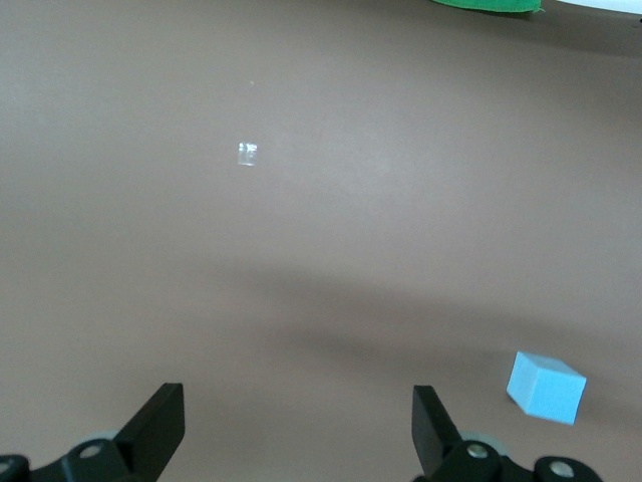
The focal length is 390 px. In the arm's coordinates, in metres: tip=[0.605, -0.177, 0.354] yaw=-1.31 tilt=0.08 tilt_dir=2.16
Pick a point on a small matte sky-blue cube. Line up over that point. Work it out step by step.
Small matte sky-blue cube: at (547, 389)
Spot straight below the gripper: (338, 259)
Gap right in the image ~ 0.264 m
Gap up in the image ~ -0.159 m
Image right, in the arm's axes = (cos(yaw), sin(yaw)) = (cos(-1.31), sin(-1.31)) = (0.258, -0.966)
Image up, in the arm's axes = (-sin(yaw), cos(yaw)) = (0.966, 0.258)
Move = gap right * image right + gap up * image up = 0.264 * (0.258, -0.966) + (-0.159) * (0.966, 0.258) = (-0.085, -0.296) m
Goal = tip + move = (0.605, -0.177) + (-0.085, -0.296) = (0.520, -0.473) m
Length of the move = sqrt((-0.085)**2 + (-0.296)**2) = 0.308 m
Lined up before moving (within 0.02 m)? 0.308 >= 0.02, so no
